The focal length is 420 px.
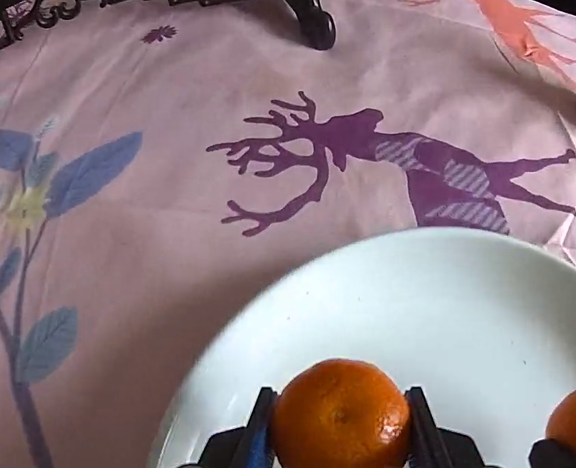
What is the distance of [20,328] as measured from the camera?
0.173 meters

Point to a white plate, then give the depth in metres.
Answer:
(408, 302), 0.169 metres

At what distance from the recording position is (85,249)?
19.3cm

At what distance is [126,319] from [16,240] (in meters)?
0.087

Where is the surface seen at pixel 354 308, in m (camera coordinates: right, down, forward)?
(0.026, 0.029, 0.163)

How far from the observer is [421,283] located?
0.556 feet

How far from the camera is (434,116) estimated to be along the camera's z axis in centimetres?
25.7

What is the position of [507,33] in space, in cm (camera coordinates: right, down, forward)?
(20.4, -20.6, 33.8)

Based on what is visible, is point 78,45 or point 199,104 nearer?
point 199,104

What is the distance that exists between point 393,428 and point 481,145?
209 millimetres

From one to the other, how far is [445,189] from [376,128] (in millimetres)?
57

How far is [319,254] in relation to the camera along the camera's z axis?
0.641ft

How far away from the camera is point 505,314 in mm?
173

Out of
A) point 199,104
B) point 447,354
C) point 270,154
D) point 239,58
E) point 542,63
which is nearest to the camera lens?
point 447,354

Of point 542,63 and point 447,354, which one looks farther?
point 542,63

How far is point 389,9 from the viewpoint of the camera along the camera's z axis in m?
0.332

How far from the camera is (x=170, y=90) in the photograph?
0.836 feet

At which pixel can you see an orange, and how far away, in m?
[341,428], 0.090 m

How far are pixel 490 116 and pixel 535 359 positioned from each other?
174 millimetres
